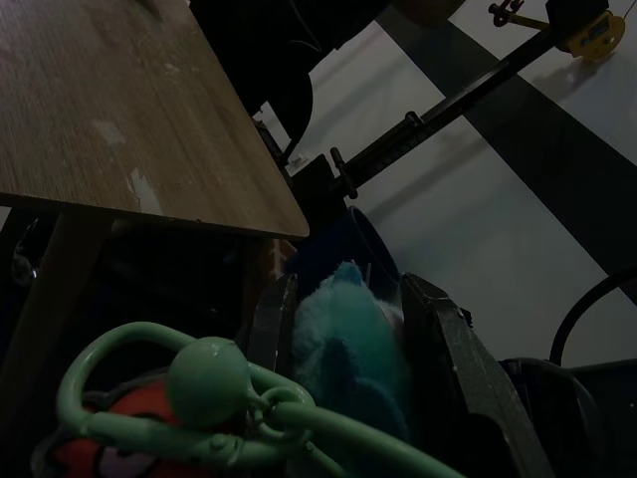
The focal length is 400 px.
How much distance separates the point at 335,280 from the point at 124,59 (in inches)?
13.64

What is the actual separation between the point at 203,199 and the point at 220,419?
0.907ft

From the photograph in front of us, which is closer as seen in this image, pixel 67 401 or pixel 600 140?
pixel 67 401

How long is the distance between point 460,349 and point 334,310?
3.0cm

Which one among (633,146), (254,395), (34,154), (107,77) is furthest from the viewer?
(633,146)

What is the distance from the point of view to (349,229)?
4.014 ft

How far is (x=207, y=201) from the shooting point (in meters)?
0.326

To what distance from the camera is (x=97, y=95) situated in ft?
0.927

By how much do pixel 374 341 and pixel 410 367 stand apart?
10mm

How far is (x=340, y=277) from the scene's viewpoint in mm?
108

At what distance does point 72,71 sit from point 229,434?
11.94 inches

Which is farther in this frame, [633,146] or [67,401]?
[633,146]

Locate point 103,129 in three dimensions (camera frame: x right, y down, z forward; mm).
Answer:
(-143, -74, 265)

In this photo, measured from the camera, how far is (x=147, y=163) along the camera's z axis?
0.285 metres

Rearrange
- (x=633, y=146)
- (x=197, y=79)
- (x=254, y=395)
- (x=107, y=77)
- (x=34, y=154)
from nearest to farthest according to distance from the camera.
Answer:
1. (x=254, y=395)
2. (x=34, y=154)
3. (x=107, y=77)
4. (x=197, y=79)
5. (x=633, y=146)

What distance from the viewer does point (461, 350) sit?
0.246 feet

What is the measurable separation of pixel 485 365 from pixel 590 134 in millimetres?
1244

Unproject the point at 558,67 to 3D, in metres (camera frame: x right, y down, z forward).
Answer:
(0.725, -0.521, 1.181)

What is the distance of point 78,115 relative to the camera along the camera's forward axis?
25.3 cm

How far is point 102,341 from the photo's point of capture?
7.8 cm

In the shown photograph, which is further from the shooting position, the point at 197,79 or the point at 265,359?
the point at 197,79

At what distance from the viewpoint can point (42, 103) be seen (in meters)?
0.232

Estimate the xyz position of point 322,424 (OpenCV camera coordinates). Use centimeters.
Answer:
(0.1, 2.9, 6.2)
